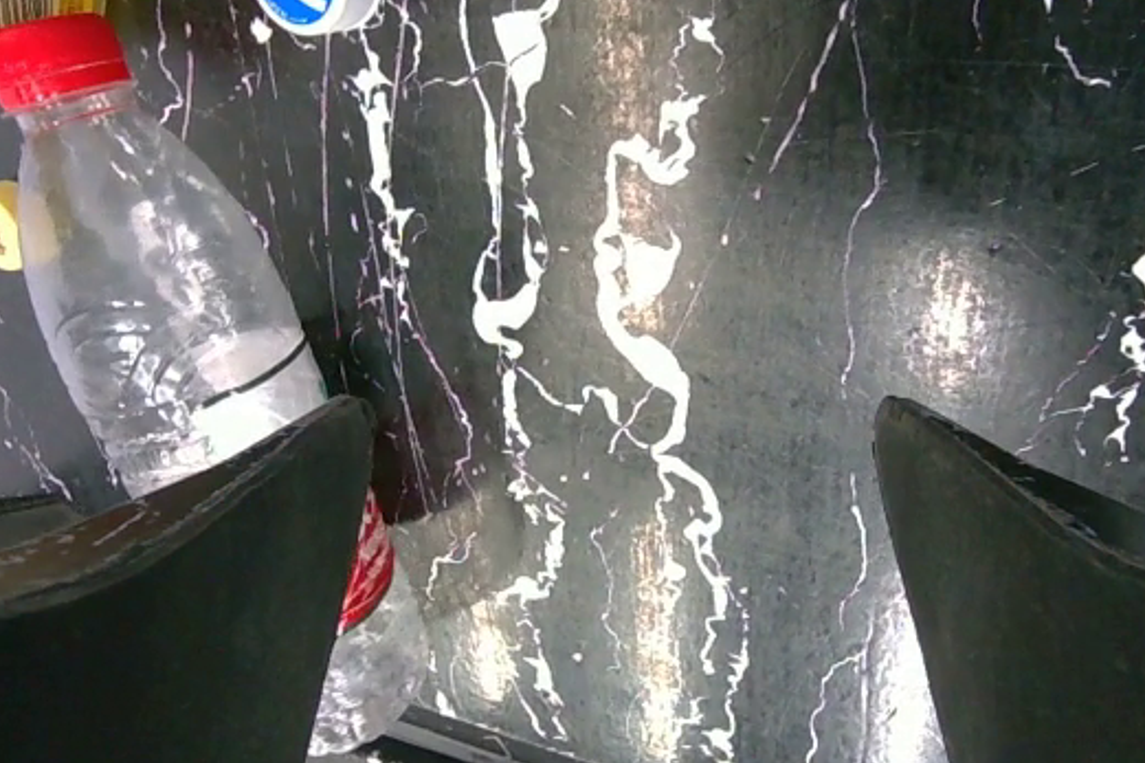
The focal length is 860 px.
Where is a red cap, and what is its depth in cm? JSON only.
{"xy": [53, 58], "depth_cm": 19.8}
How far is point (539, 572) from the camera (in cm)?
28.2
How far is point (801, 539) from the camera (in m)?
0.24
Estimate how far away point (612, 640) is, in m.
0.28
